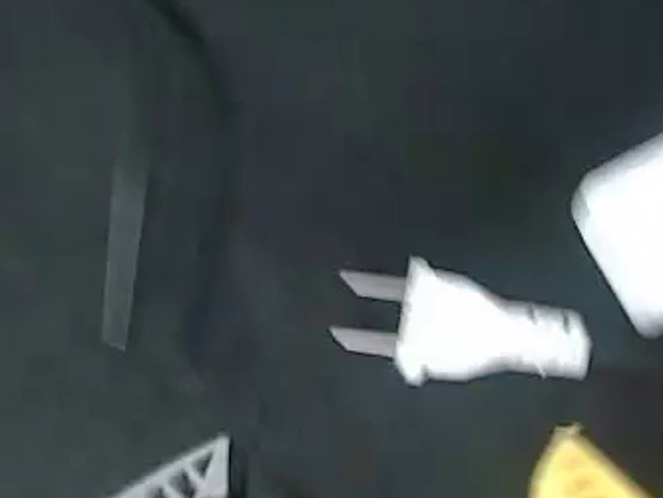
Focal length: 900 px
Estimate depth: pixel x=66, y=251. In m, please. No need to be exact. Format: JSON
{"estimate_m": 0.22}
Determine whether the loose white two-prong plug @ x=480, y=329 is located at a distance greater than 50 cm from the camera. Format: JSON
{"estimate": false}
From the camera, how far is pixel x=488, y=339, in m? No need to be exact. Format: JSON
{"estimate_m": 0.20}
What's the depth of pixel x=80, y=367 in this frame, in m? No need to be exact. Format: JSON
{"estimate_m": 0.22}
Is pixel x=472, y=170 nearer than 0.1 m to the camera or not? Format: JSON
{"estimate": false}
